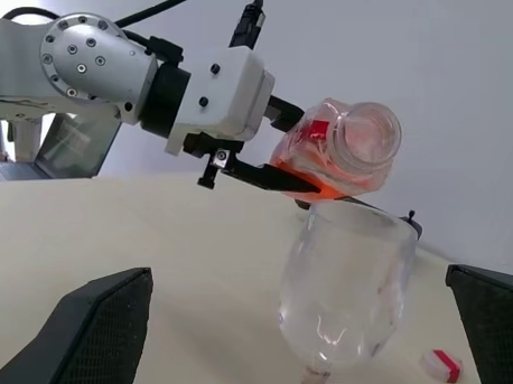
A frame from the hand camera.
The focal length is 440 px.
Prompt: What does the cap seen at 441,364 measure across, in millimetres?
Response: Side to side, the width of the cap seen at 441,364 is about 38 mm.

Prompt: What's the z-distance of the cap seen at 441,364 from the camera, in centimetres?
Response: The range from the camera to the cap seen at 441,364 is 40.5 cm.

